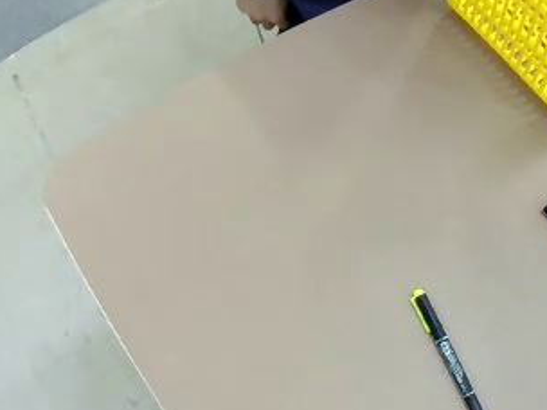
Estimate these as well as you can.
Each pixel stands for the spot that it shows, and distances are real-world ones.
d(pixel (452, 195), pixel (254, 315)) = 21.3 cm
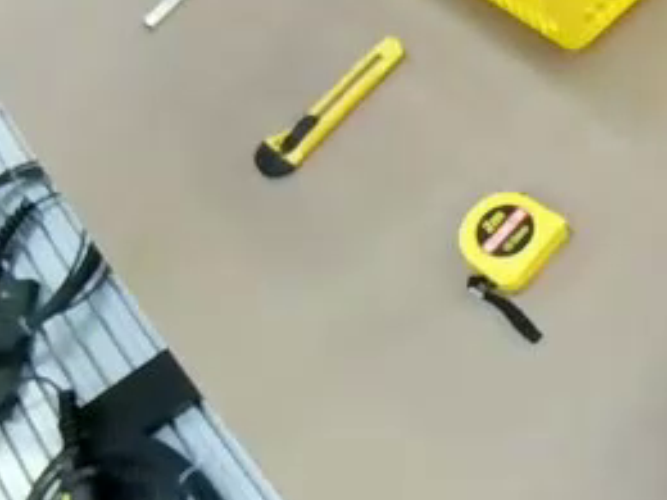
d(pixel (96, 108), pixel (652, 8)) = 48.0 cm
